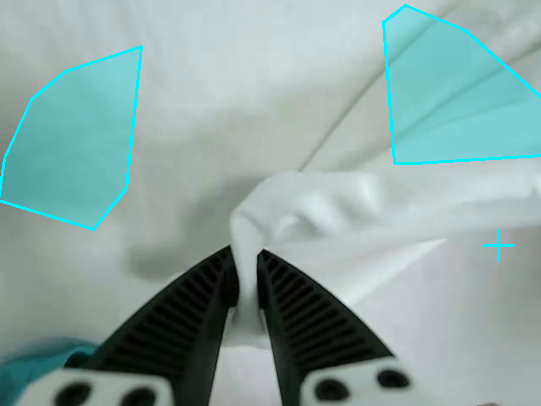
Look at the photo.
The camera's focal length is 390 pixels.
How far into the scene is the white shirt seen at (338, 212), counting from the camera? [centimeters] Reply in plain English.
Somewhere near 13.6 cm.
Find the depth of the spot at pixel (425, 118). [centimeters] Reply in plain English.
Roughly 12.5 cm from the viewpoint.
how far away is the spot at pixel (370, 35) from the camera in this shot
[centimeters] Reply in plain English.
The depth is 11.0 cm.
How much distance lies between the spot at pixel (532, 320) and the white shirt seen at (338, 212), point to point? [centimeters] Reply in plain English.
Roughly 12.6 cm.
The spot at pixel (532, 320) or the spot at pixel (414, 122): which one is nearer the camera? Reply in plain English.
The spot at pixel (414, 122) is closest.
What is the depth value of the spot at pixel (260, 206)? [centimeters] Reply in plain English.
About 13.4 cm.
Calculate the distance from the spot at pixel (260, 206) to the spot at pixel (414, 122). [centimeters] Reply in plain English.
It's about 5.8 cm.
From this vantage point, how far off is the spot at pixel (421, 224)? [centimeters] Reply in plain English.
Looks like 14.1 cm.
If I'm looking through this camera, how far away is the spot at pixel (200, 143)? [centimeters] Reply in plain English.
Roughly 12.3 cm from the viewpoint.
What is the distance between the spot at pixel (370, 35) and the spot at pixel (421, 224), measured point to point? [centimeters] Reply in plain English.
Roughly 6.9 cm in a straight line.
